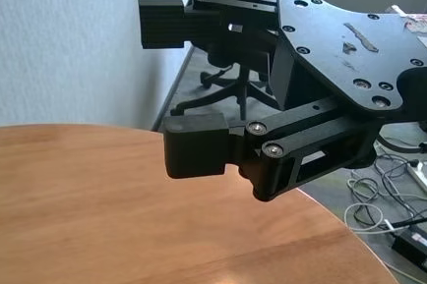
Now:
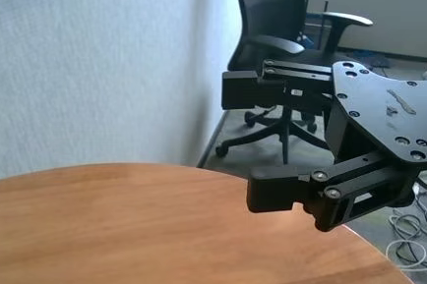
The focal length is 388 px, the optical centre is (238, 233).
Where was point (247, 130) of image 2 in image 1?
[203, 91]
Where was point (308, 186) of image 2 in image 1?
[242, 141]
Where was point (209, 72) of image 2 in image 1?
hidden
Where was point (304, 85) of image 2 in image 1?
[244, 18]
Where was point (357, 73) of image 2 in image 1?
[308, 2]
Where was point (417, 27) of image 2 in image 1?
out of view
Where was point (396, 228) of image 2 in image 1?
[354, 191]
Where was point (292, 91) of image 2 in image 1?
[230, 26]
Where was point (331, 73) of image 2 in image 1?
[276, 2]
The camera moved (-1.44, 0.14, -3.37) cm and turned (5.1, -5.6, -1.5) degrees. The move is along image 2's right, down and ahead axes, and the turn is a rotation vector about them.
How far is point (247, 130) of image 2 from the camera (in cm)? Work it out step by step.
In image 1: (203, 91)
Lens distortion: small
With the camera's turn undone = (203, 91) rotated by (-5.1, 5.6, 1.5) degrees = (245, 129)
Parallax in x = 245 - 247 = -2 px, too small to triangulate
Depth by eye: about 208.3 cm
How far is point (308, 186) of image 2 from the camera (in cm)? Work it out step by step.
In image 1: (242, 141)
Lens distortion: small
With the camera's turn undone = (242, 141) rotated by (-5.1, 5.6, 1.5) degrees = (282, 177)
Parallax in x = 282 - 308 = -26 px
Pixels from centre = 282 - 238 = 44 px
Depth = (focal length * move right - pixels from centre * move ahead) / parallax = (388 * (-1.44) - 44 * (-3.37)) / (-26) = (-558.72 - (-148.28)) / (-26) = -410.44 / (-26) = 15.8 cm
